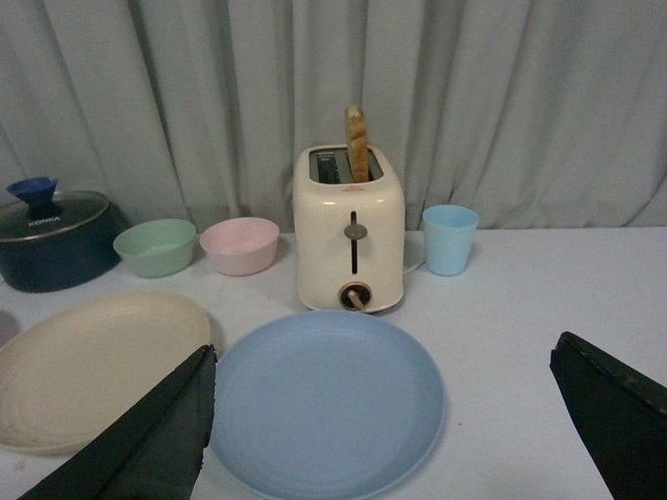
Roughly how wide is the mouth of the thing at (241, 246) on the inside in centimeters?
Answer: 11 cm
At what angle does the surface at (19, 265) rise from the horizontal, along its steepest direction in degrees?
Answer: 85°
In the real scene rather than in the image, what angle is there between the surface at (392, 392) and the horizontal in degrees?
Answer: 1°
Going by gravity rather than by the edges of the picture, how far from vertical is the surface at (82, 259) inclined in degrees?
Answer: 4°
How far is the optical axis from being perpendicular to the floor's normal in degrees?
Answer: 29°
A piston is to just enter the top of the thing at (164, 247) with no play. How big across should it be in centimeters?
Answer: 11 cm
